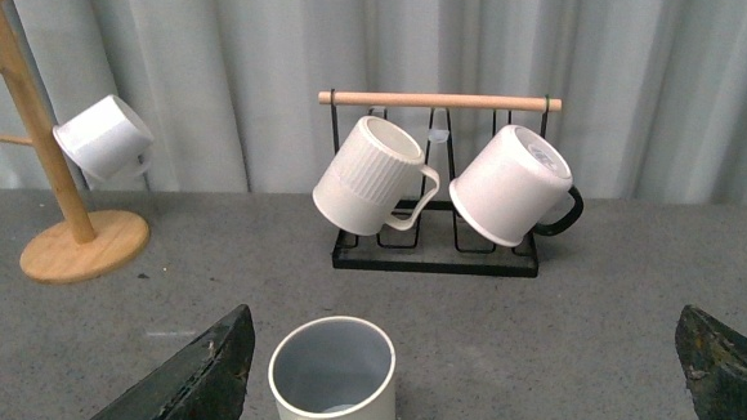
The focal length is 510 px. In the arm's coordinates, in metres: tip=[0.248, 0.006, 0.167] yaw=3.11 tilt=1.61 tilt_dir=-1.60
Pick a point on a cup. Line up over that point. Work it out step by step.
Cup: pixel (332, 365)
Spot straight below the gripper: below the image
Offset right in the image ≈ -0.076 m
Offset up in the image ≈ 0.209 m
Image right, in the arm's axes = (cos(yaw), sin(yaw)) = (cos(3.11), sin(3.11)) = (-1.000, 0.032)
Image up, in the arm's axes = (-sin(yaw), cos(yaw)) = (-0.032, -1.000)
Move = offset right · image right + offset up · image up = -0.076 · (-1.000, 0.032) + 0.209 · (-0.032, -1.000) = (0.069, -0.211) m
Target = tip + move = (0.248, 0.006) + (0.069, -0.211) = (0.317, -0.205) m
Length of the move = √(0.069² + (-0.211)²) = 0.222 m
Lined up to begin with (within 0.02 m)? 0.222 ≥ 0.02, so no
